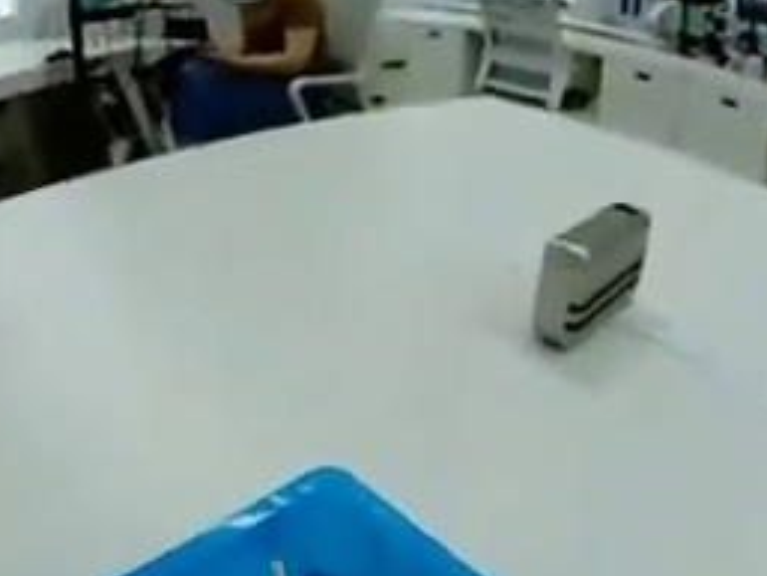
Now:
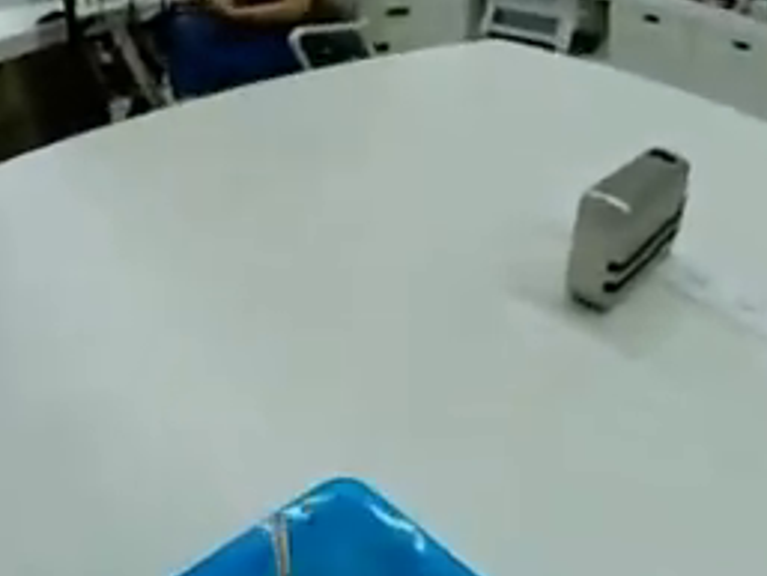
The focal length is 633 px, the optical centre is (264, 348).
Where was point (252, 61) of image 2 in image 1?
[251, 109]
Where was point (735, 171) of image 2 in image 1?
[702, 226]
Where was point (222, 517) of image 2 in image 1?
[213, 513]
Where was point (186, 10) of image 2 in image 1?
[191, 55]
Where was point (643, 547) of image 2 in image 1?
[587, 550]
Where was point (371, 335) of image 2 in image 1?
[350, 365]
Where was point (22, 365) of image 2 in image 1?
[34, 379]
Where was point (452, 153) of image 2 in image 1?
[434, 205]
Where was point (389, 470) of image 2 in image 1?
[361, 478]
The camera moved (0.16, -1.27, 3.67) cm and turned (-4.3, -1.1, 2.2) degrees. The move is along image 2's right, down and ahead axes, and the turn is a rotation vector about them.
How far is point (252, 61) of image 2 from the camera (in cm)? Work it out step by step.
In image 1: (251, 109)
Lens distortion: too large to triangulate
Depth by eye: about 174.6 cm
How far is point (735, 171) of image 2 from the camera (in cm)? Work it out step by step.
In image 1: (702, 226)
Lens distortion: too large to triangulate
Depth by eye: about 47.6 cm
